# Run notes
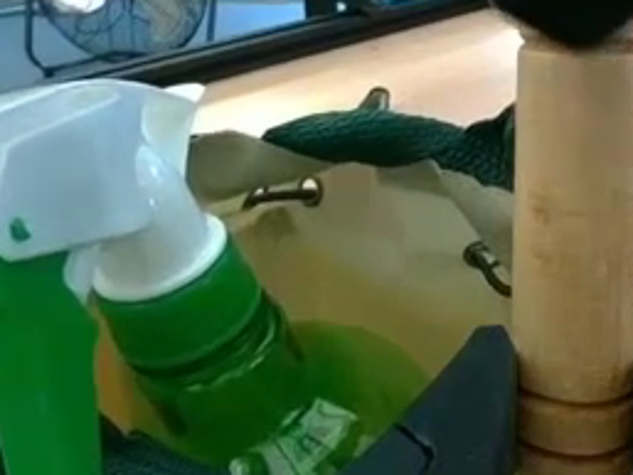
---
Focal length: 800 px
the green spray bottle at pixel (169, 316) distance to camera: 6.7 in
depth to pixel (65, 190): 5.3 in
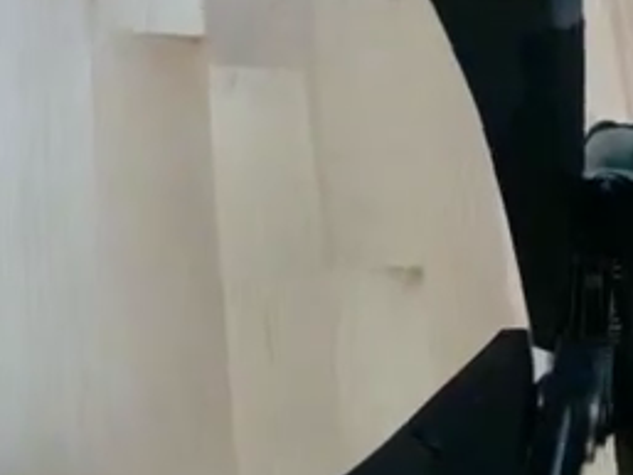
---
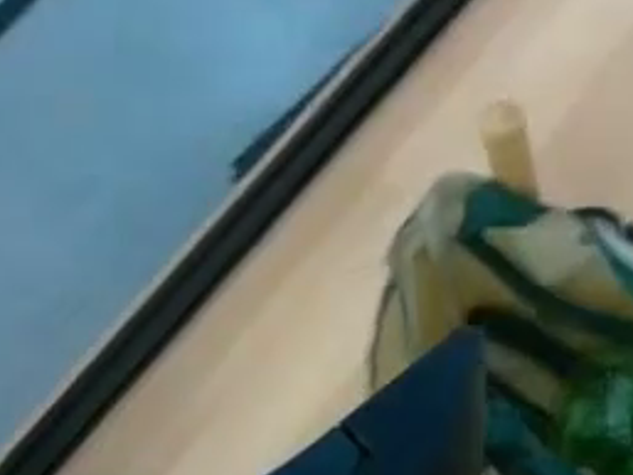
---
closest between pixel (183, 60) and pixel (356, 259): pixel (356, 259)
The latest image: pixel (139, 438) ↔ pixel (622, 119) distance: 13.3 in
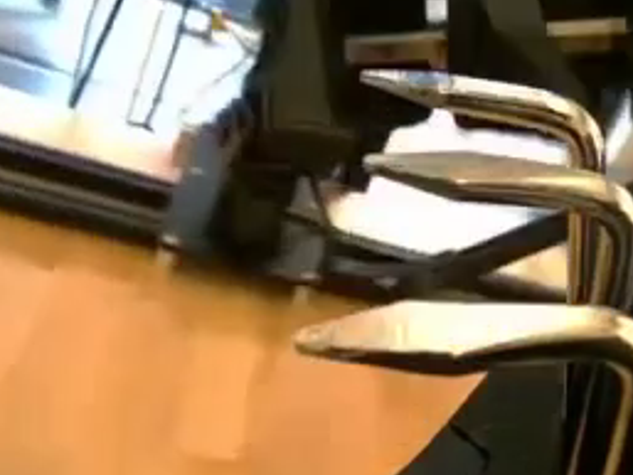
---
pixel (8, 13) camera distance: 112.6 in
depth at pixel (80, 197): 26.1 in
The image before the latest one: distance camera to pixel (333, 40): 61.3 in
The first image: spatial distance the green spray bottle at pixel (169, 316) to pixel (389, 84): 15.7 in
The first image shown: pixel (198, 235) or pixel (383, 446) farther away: pixel (198, 235)
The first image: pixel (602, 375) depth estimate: 3.5 in
